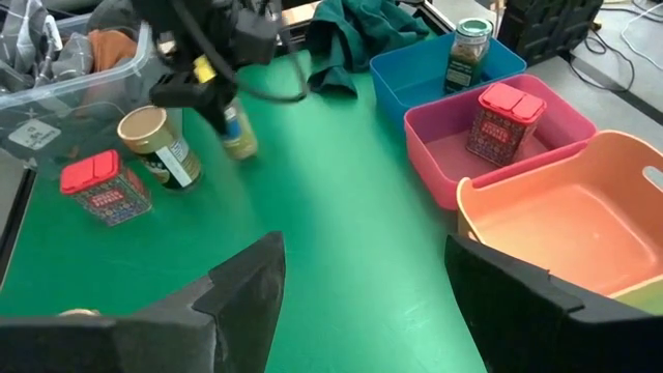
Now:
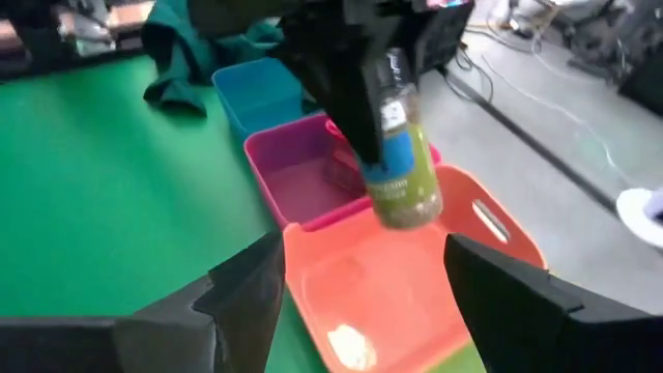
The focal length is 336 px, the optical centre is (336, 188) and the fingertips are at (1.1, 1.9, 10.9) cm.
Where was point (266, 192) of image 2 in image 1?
[428, 156]
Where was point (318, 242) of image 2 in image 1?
[485, 198]
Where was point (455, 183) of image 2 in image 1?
[621, 150]
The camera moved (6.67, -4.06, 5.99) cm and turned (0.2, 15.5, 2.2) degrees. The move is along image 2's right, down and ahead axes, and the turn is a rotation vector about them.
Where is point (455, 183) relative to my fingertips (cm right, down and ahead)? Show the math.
Same point in image 1: (621, 150)
Lens distortion: small, but there's too little parallax to triangulate reliably
Estimated depth ~ 34.2 cm
Right of the camera = (x - centre x) * depth / focal length = (455 - 336) * 34.2 / 336 = 12.1 cm
Down from the camera = (y - centre y) * depth / focal length = (183 - 188) * 34.2 / 336 = -0.5 cm
From the fingertips = (right, down, depth) - fingertips = (12.1, -0.5, 34.2) - (1.1, 1.9, 10.9) = (11.0, -2.4, 23.3) cm
Would closing now pinch that exact spot? no
